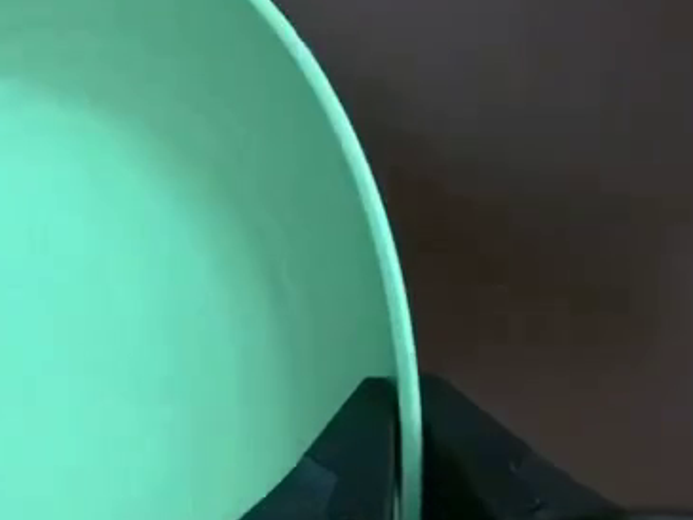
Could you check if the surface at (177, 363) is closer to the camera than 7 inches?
Yes.
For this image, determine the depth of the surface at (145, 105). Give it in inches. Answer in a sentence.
The estimated depth of the surface at (145, 105) from the camera is 5.7 inches.
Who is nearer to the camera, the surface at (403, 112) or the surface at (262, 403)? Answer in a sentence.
Of the surface at (403, 112) and the surface at (262, 403), the lower depth value goes to the surface at (262, 403).
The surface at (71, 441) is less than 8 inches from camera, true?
Yes.
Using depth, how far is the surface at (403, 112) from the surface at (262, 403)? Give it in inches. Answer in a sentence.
The vector from the surface at (403, 112) to the surface at (262, 403) has a length of 3.4 inches.
